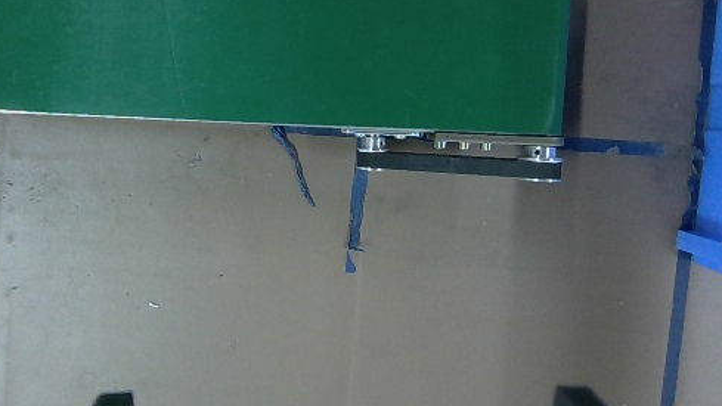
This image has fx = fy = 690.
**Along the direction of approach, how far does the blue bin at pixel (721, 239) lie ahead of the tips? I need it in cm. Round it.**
29

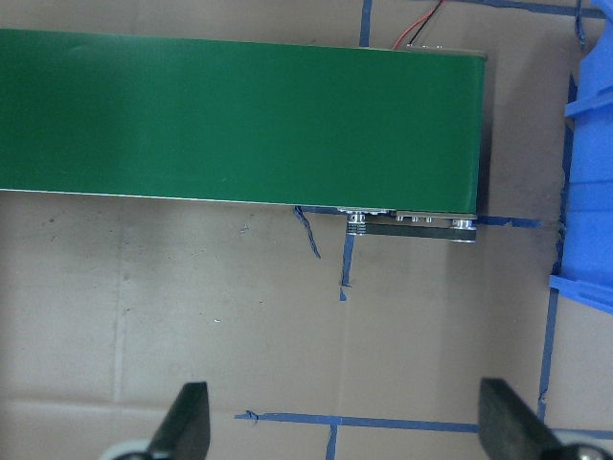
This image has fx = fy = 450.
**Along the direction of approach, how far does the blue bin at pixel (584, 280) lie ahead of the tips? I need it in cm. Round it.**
29

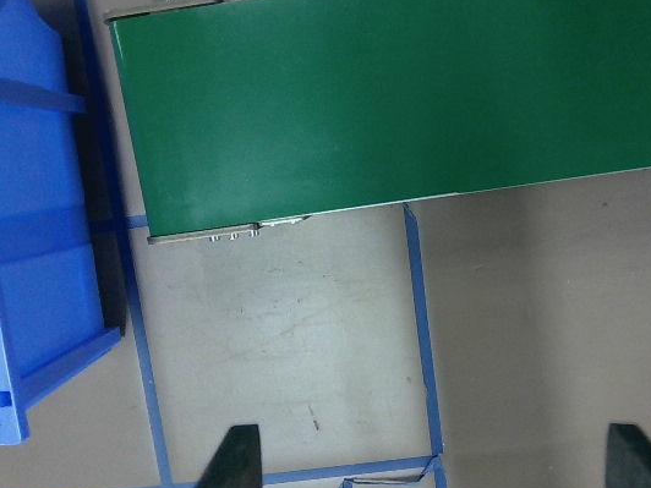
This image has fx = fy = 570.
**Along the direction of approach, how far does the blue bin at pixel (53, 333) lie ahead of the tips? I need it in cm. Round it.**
24

